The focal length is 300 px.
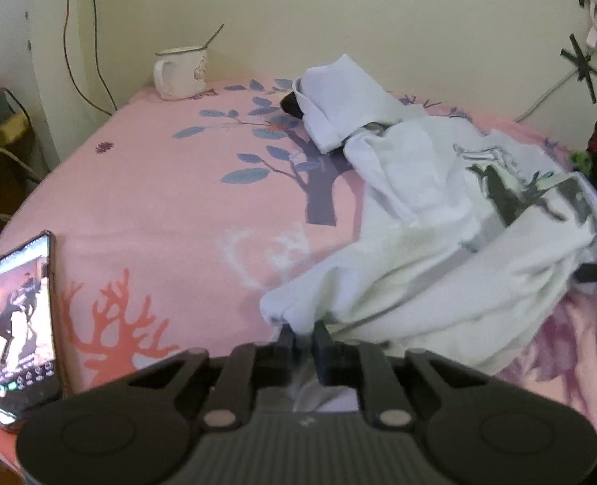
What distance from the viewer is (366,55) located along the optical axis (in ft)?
1.464

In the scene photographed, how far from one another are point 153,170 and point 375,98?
0.249m

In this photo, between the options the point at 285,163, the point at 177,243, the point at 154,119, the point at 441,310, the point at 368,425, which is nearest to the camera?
the point at 368,425

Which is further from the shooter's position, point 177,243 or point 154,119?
point 154,119

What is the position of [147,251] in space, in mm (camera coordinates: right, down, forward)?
(-112, 6, 200)

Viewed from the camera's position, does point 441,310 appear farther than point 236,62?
No

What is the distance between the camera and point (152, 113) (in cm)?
37.8

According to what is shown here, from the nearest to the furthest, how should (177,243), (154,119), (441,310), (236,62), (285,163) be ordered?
(441,310)
(177,243)
(285,163)
(154,119)
(236,62)

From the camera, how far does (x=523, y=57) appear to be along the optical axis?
1.223 ft

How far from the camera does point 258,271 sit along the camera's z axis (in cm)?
19.5

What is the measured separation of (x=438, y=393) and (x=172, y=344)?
14.7 centimetres

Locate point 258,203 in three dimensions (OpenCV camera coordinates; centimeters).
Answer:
(-3.3, -3.2, 24.1)

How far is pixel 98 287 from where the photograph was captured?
175mm

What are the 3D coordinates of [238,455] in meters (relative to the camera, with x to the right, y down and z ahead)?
(-0.012, 0.041, 0.045)

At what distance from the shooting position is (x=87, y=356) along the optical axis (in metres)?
0.142

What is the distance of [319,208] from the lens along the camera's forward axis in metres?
0.242

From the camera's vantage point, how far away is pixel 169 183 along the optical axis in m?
0.256

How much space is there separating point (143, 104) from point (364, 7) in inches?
15.92

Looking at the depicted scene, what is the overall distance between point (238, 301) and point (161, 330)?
0.170 feet

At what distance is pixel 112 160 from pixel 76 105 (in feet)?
1.072

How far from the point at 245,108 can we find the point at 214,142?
11.4 centimetres

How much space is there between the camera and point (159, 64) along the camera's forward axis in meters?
0.359

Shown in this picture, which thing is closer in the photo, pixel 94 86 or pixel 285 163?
pixel 285 163
